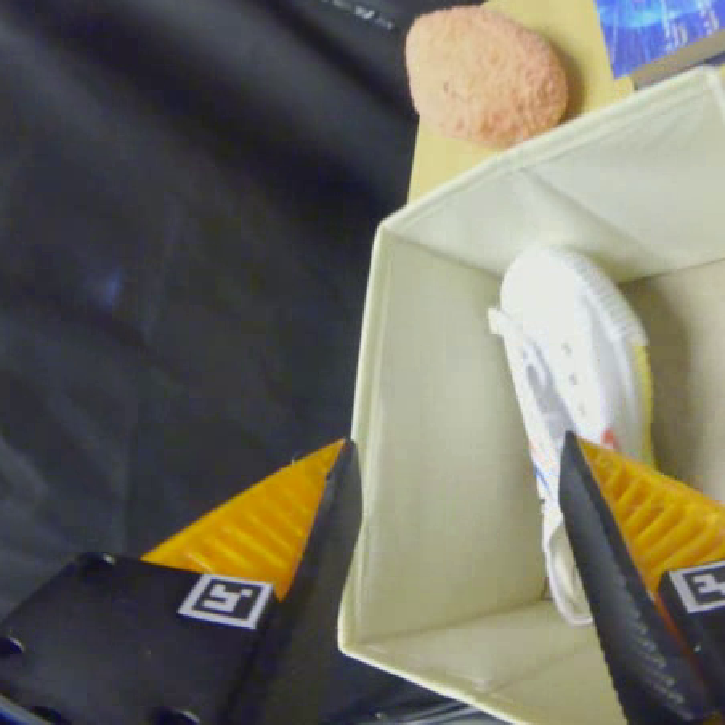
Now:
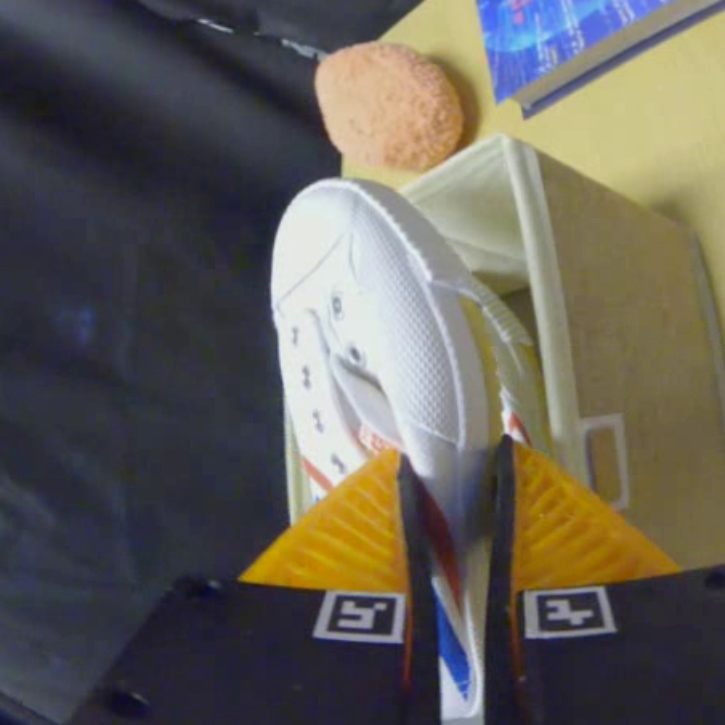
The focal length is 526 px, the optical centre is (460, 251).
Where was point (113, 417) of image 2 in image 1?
[129, 384]
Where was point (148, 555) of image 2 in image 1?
[144, 536]
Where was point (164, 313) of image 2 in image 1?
[203, 277]
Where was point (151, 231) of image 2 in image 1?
[201, 189]
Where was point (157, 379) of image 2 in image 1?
[185, 348]
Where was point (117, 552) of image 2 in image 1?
[111, 529]
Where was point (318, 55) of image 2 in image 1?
[406, 19]
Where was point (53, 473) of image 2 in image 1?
[53, 438]
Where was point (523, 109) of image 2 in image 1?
[639, 90]
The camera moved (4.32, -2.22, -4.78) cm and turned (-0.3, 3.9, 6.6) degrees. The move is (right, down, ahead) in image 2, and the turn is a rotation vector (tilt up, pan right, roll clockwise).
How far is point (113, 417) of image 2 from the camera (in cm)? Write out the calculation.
Same point in image 1: (129, 384)
Lens distortion: too large to triangulate
Depth by eye ≈ 50.7 cm
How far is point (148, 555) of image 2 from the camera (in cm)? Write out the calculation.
Same point in image 1: (144, 536)
Lens distortion: too large to triangulate
Depth by eye ≈ 45.9 cm
